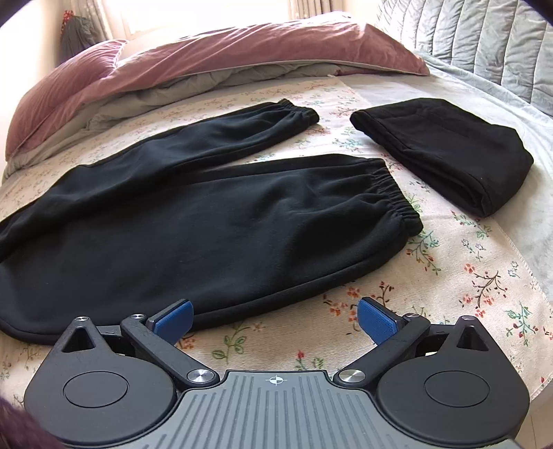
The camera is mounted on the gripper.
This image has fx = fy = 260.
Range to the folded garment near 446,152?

About 28.5 centimetres.

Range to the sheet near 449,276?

About 18.5 centimetres.

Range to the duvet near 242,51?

About 59.3 centimetres.

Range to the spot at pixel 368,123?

About 33.0 centimetres.

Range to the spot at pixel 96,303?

About 20.3 centimetres.

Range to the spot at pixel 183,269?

About 21.9 centimetres.

